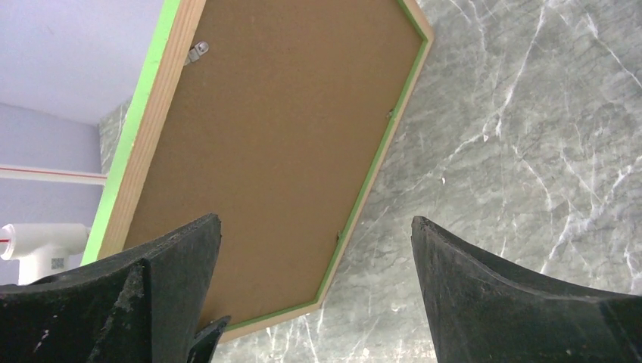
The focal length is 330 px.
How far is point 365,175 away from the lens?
18.03 inches

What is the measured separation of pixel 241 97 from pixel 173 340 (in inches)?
7.88

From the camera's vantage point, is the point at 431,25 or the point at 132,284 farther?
the point at 431,25

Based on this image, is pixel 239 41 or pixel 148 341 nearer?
pixel 148 341

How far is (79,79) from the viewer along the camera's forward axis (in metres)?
0.74

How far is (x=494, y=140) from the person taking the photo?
40.4 centimetres

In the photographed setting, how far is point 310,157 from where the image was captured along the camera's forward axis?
35.8 cm

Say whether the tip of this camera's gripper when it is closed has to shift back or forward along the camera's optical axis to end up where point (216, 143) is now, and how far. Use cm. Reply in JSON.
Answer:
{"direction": "forward", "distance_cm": 11.3}

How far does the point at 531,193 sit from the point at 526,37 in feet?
0.63

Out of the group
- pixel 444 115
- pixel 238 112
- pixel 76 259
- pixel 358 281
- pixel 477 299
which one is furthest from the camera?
pixel 358 281

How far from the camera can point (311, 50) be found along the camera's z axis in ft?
0.99

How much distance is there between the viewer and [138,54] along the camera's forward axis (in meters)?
0.71

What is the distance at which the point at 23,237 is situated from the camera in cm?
30.8

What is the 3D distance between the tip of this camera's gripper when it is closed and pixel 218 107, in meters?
0.15

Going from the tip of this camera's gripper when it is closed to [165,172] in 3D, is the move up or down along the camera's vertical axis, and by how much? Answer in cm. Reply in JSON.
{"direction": "up", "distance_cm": 2.4}

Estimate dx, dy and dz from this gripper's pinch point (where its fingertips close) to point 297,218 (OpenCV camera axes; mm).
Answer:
(-29, 26, 230)

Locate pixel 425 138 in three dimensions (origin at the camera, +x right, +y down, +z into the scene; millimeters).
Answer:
(134, -56, 446)

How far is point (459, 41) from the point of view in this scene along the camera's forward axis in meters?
0.43

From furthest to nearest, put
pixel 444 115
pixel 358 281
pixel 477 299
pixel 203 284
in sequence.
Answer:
pixel 358 281
pixel 444 115
pixel 203 284
pixel 477 299

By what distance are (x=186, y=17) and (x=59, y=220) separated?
2.737 feet

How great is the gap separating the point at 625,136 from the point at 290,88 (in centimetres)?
35.3

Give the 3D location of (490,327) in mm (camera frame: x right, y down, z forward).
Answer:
(38, 34, 75)

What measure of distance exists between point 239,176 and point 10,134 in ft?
2.69

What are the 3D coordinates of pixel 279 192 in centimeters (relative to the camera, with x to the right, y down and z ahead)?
(-4.9, 1.3, 34.1)

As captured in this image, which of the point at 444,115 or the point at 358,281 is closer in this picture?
the point at 444,115

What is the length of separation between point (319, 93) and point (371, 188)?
0.630 feet

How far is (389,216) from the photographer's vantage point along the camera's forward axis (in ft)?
1.52
